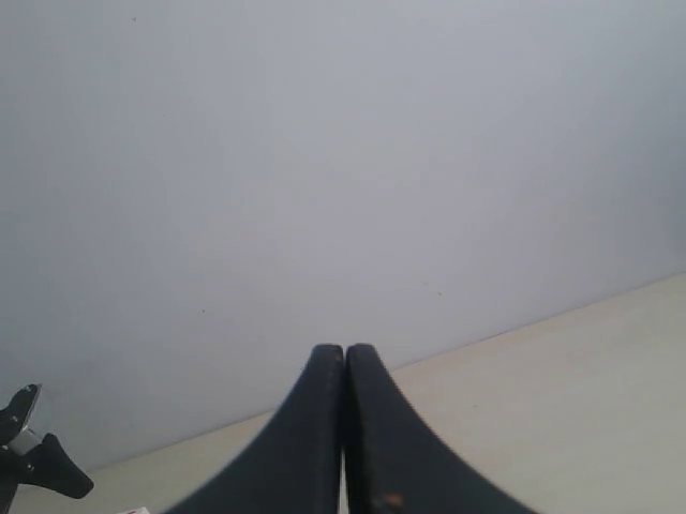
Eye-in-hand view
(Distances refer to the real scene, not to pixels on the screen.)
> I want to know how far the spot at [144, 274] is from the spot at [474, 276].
40.4 centimetres.
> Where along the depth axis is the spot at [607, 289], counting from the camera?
67.1 centimetres.
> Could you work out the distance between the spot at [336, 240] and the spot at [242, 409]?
25.6 centimetres.
